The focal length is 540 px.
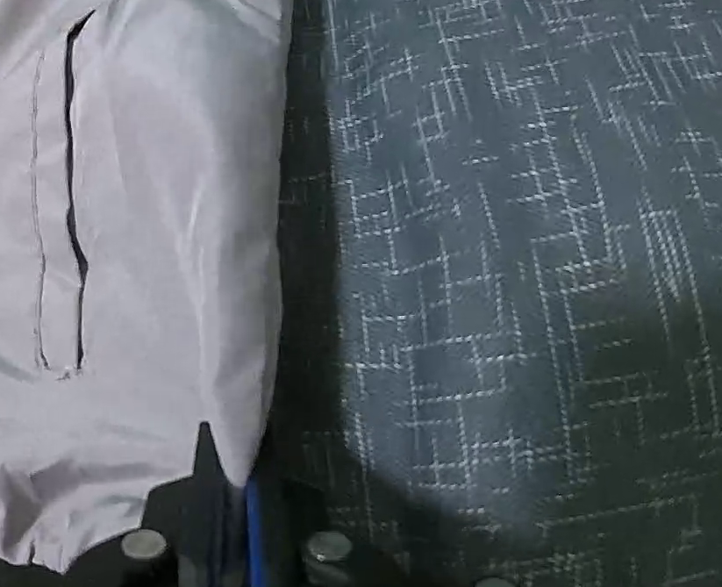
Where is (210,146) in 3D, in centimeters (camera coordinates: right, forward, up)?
(-3.3, 11.6, 3.4)

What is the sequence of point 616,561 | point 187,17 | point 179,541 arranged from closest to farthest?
point 179,541
point 616,561
point 187,17

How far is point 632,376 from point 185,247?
105 millimetres

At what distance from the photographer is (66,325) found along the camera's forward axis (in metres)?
0.13

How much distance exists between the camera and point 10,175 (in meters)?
0.15

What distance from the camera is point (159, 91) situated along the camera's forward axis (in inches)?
4.85

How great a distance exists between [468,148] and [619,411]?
0.232ft

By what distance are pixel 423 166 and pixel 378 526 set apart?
0.284 feet

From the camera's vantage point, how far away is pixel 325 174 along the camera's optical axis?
0.458 ft

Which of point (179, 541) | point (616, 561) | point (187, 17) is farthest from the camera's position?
point (187, 17)

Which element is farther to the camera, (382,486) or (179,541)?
(382,486)

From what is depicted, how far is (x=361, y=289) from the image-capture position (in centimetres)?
13.0

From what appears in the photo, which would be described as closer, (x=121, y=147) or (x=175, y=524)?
(x=175, y=524)

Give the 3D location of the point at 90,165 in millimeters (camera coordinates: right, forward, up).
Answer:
(-78, 140, 38)

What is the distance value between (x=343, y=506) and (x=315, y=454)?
1.4cm

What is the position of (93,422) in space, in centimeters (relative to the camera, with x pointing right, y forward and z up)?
(-6.9, 12.6, -3.4)

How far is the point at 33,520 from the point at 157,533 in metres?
0.08

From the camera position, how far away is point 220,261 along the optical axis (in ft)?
0.36

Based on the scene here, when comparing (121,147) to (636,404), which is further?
(121,147)

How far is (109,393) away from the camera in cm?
12.7

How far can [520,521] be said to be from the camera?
0.11 m

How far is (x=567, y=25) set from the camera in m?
0.13

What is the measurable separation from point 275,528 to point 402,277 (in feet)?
0.21
